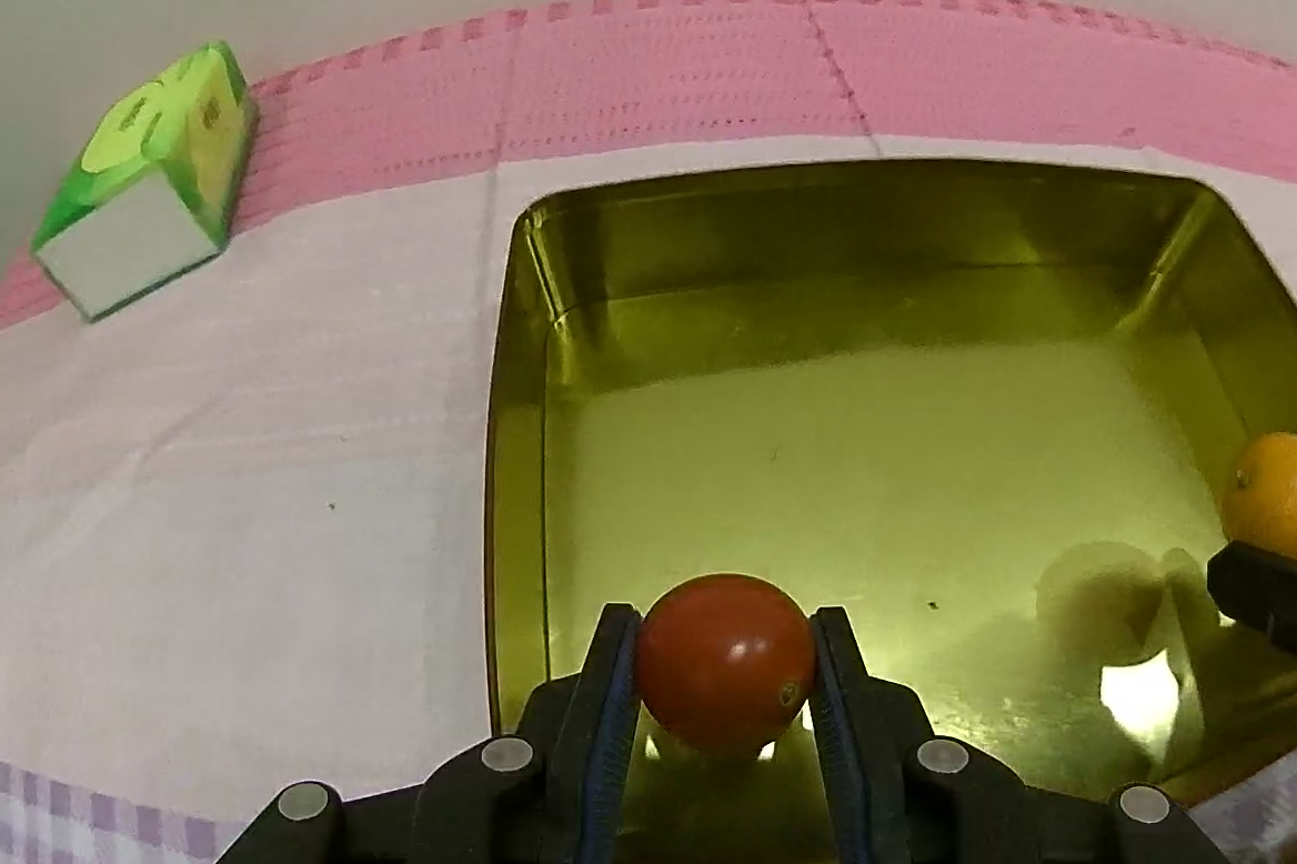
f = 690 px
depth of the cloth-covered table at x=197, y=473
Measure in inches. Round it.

About 8 inches.

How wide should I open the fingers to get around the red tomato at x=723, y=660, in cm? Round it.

About 3 centimetres.

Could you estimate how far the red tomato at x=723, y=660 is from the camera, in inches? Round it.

About 4 inches.

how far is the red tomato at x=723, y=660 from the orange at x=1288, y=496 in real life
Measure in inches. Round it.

About 5 inches.

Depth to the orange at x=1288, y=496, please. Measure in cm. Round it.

About 11 centimetres.

